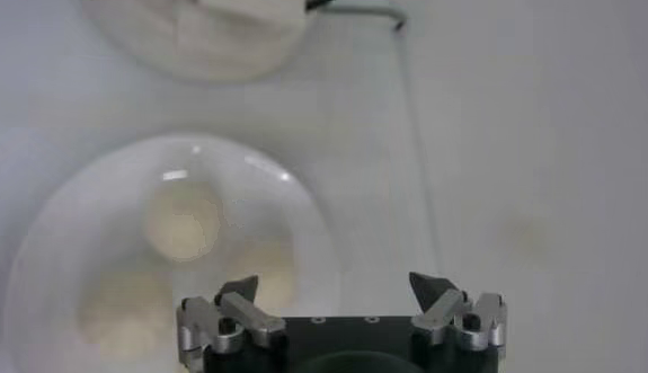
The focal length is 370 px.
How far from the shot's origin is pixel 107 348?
329 mm

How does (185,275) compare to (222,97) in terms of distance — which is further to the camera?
(222,97)

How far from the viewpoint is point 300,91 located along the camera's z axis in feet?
1.66

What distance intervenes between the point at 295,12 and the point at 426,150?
34.5cm

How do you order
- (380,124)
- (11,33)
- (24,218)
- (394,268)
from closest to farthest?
(24,218)
(11,33)
(394,268)
(380,124)

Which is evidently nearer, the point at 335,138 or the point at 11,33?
the point at 11,33

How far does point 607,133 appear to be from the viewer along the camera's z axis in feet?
1.20

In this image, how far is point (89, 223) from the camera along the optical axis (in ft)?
1.12

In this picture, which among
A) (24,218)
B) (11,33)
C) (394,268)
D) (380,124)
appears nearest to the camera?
(24,218)

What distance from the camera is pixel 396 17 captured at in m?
0.62

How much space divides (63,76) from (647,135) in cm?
56.3

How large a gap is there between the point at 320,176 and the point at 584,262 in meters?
0.31

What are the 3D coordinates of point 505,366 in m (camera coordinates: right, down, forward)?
(0.234, 0.232, 0.471)

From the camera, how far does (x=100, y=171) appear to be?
0.35 m

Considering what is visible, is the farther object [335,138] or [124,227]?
[335,138]

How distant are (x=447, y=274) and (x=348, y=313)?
0.585 feet

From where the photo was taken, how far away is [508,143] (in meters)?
0.46

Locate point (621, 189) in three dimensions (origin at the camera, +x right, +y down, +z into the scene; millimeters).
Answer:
(287, 3, 358)

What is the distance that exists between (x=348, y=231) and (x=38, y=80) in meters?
0.38

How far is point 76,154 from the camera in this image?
1.183 feet

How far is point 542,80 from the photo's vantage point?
0.42 m

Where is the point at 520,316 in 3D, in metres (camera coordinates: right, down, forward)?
(0.242, 0.160, 0.453)

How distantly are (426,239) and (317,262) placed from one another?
0.19 metres
